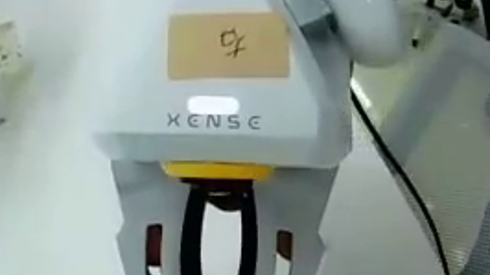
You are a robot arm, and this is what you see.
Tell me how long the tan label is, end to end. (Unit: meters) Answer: 0.026 m
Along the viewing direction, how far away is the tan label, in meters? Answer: 0.080 m
